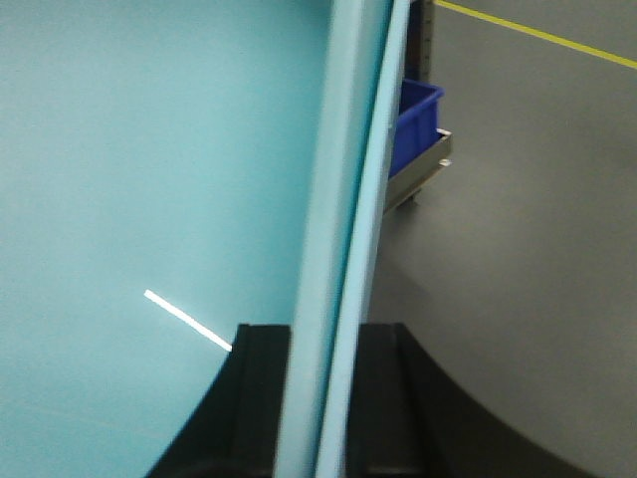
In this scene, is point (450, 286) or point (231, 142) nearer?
point (231, 142)

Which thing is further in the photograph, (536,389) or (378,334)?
(536,389)

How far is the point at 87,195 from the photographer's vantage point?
0.221 meters

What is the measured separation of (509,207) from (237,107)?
1496 mm

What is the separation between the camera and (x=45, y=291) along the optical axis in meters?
0.222

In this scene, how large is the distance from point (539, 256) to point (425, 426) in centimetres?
152.0

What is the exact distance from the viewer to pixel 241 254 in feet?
0.738

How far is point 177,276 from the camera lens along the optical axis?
223 millimetres

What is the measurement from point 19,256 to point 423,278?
4.479 ft

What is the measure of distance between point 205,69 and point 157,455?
6.76 inches

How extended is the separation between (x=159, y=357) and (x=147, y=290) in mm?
30

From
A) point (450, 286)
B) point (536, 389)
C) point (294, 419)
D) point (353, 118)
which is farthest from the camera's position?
point (450, 286)

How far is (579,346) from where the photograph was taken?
130.4 cm

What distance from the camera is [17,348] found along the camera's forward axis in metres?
0.220

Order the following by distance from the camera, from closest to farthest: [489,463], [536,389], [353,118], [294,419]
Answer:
[489,463], [294,419], [353,118], [536,389]

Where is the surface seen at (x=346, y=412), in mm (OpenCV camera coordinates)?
(5, 31, 81)

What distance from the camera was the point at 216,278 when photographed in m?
0.223

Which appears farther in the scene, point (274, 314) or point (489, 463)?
point (274, 314)

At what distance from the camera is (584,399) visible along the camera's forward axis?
125.1 centimetres

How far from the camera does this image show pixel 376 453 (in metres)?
0.070

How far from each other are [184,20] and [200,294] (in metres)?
0.122

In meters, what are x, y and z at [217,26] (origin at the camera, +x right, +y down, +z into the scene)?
(-0.046, -0.088, 0.222)

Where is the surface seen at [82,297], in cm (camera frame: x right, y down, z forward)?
(-10.6, 3.3, 22.1)
